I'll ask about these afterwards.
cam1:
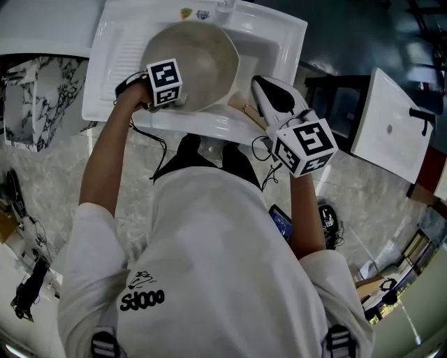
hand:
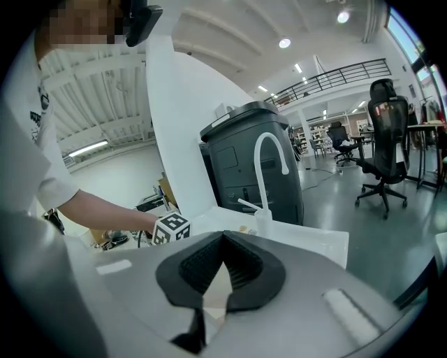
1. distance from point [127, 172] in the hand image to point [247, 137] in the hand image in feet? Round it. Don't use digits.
Thirteen feet.
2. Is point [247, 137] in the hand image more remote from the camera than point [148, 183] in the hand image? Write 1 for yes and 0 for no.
0
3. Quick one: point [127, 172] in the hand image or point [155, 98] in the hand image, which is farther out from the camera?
Point [127, 172] in the hand image.
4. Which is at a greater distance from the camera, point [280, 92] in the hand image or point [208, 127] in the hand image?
Point [280, 92] in the hand image.
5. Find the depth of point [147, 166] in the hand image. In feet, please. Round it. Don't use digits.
Ten feet.
